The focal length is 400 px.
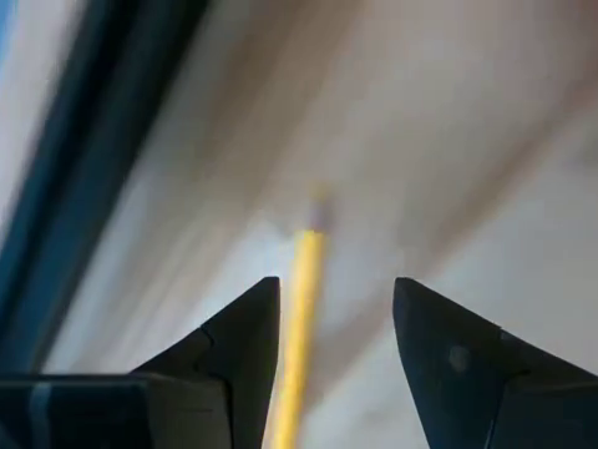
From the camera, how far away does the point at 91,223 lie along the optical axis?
0.126m

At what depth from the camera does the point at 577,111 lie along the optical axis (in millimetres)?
104

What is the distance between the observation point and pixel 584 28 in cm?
9.7

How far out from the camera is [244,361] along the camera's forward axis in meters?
0.064

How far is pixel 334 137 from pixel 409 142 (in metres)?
0.021

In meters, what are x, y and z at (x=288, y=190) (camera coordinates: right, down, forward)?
(-0.003, -0.010, 0.119)

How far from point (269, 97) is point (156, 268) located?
67mm

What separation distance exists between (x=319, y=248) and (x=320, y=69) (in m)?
0.052

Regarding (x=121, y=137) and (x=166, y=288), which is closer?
(x=121, y=137)

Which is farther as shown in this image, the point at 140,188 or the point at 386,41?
the point at 140,188

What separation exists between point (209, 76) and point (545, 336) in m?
0.131

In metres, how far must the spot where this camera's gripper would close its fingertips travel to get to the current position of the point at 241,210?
0.041

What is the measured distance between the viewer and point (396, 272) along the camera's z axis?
126 mm

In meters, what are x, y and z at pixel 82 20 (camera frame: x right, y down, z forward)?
(-0.054, -0.051, 0.101)

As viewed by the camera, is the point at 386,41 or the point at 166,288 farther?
the point at 166,288

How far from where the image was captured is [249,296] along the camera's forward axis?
9.1cm

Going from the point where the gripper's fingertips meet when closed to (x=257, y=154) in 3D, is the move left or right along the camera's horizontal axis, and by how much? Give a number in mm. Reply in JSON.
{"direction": "left", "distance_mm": 24}

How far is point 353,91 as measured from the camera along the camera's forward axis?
10.7cm

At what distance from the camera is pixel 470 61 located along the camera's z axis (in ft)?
0.335

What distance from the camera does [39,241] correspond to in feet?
0.415

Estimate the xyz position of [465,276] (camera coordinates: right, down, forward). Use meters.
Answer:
(0.052, 0.016, 0.124)

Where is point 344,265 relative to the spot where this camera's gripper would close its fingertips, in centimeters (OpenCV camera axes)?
(0.2, -0.7, 1.7)

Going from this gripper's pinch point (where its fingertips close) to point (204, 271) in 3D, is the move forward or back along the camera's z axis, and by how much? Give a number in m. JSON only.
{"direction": "forward", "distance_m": 0.023}

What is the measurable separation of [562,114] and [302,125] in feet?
0.227
